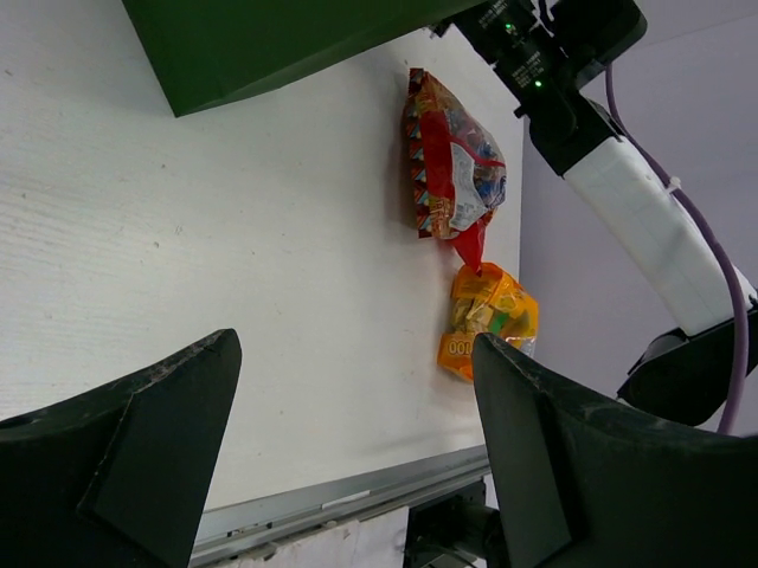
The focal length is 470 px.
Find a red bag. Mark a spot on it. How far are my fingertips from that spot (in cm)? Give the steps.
Where the fingertips would meet: pixel (353, 340), depth ≈ 14.9 cm
Red bag: pixel (456, 159), depth ≈ 51.6 cm
Ahead = object depth - fingertip depth = 51.6 - 14.9 = 36.7 cm
Right of the fingertips ≈ 10.1 cm
Down from the fingertips ≈ -16.1 cm
Straight-line distance = √(ahead² + right² + down²) = √(36.7² + 10.1² + (-16.1)²) = 41.3 cm
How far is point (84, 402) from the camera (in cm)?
8.8
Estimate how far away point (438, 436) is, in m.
0.61
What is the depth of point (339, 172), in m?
0.47
